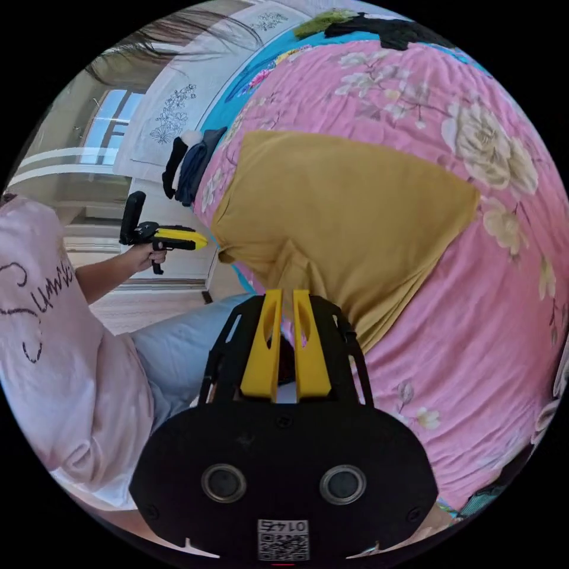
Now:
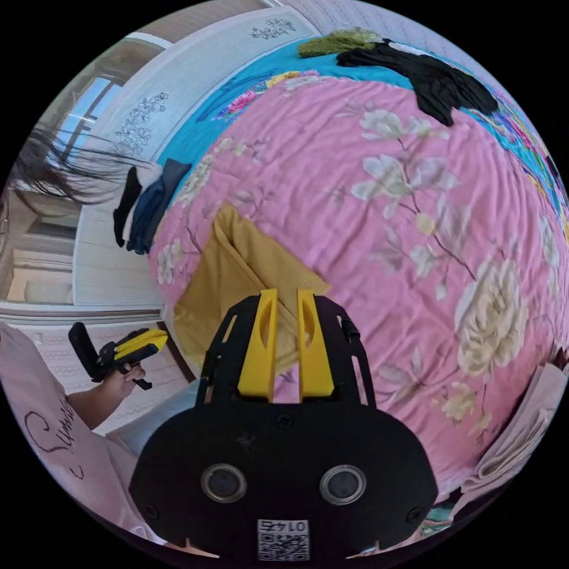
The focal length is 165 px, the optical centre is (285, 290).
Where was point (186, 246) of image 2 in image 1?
[225, 168]
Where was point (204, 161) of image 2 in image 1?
[236, 120]
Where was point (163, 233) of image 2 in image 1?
[207, 174]
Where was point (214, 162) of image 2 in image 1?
[244, 117]
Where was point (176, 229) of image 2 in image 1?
[218, 164]
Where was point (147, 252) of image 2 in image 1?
[193, 200]
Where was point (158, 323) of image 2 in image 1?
[204, 290]
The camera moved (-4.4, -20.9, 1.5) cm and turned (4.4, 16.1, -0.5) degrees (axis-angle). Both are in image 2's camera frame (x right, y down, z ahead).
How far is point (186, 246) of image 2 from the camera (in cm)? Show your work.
Same point in image 1: (225, 168)
Lens distortion: too large to triangulate
Depth by eye ≈ 31.1 cm
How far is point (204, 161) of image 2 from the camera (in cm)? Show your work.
Same point in image 1: (236, 120)
Lens distortion: too large to triangulate
Depth by eye ≈ 34.4 cm
